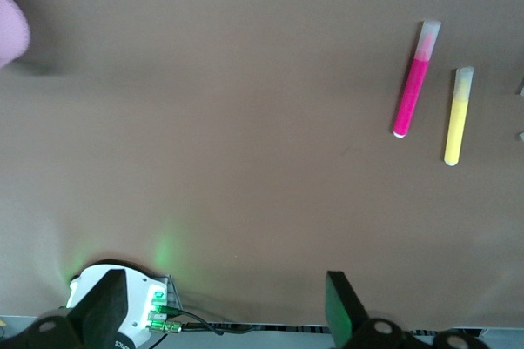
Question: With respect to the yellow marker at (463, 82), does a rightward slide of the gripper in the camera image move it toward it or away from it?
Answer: toward it

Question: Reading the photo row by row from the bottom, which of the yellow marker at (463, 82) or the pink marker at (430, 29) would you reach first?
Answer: the yellow marker

